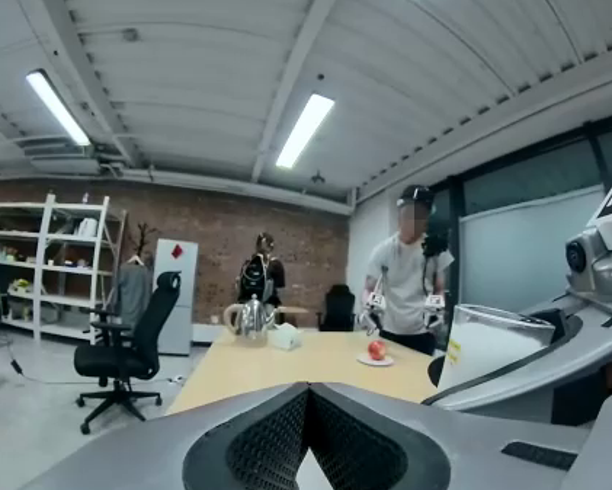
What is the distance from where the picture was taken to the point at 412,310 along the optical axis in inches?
45.08

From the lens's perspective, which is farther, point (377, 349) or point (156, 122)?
point (156, 122)

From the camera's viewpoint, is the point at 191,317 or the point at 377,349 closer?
the point at 377,349

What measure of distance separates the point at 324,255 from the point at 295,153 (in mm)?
1943

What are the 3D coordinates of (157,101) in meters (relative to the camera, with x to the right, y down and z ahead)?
(-1.533, -1.571, 1.903)

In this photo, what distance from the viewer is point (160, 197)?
3.040 meters

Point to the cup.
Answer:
[493,342]

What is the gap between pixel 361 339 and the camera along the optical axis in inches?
47.98

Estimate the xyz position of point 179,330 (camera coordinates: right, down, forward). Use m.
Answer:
(-1.605, 1.047, 2.404)

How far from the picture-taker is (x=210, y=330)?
293.6 centimetres

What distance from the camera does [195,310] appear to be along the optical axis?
2973mm

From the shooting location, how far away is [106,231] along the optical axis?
2386 mm

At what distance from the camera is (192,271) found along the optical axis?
2.582 m

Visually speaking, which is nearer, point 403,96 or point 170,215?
point 403,96

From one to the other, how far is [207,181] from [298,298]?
2330 mm

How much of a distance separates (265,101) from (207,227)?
200.8 cm

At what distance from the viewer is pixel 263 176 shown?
11.877ft

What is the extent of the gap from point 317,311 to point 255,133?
2.875 m
